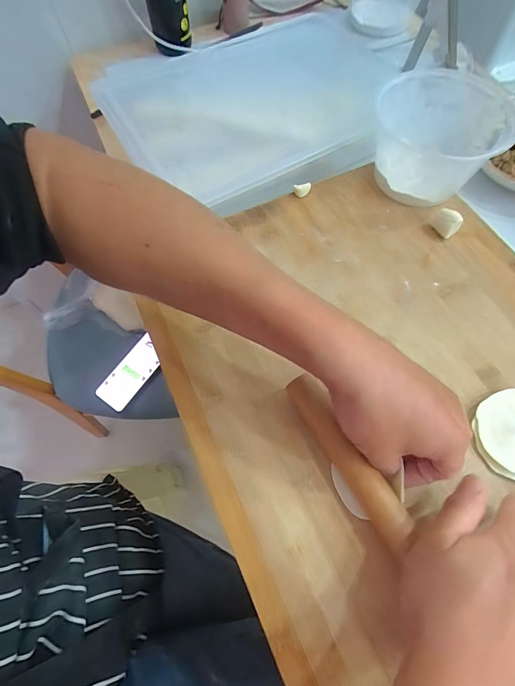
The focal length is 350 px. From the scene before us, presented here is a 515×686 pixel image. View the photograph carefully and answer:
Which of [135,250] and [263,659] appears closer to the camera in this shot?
[135,250]

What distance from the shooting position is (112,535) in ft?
1.33

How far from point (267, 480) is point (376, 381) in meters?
0.14

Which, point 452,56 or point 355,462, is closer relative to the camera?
point 355,462

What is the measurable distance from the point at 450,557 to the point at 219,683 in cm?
27.5

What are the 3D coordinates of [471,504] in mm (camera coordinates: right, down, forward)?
(147, 112, 239)

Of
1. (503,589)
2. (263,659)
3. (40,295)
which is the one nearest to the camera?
(503,589)

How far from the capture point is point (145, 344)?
68.1 cm

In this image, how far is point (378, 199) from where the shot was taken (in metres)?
0.42

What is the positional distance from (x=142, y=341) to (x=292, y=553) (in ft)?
1.69

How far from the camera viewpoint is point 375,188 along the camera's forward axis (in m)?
0.42

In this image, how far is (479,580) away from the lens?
0.659 feet

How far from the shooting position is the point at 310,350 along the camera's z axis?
0.677 feet

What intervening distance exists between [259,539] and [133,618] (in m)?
0.21

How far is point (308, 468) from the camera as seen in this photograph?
290 millimetres

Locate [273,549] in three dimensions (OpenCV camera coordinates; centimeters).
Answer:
(1.2, 15.9, 26.6)

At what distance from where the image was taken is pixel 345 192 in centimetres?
41.8

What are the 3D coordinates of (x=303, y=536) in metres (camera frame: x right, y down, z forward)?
(0.036, 0.149, 0.268)

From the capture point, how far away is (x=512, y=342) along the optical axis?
0.34 metres

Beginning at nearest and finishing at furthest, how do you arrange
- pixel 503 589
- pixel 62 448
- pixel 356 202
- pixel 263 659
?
pixel 503 589, pixel 263 659, pixel 356 202, pixel 62 448

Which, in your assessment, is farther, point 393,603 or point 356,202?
point 356,202

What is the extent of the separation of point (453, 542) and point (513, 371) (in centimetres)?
18.4

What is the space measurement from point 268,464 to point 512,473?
0.651ft
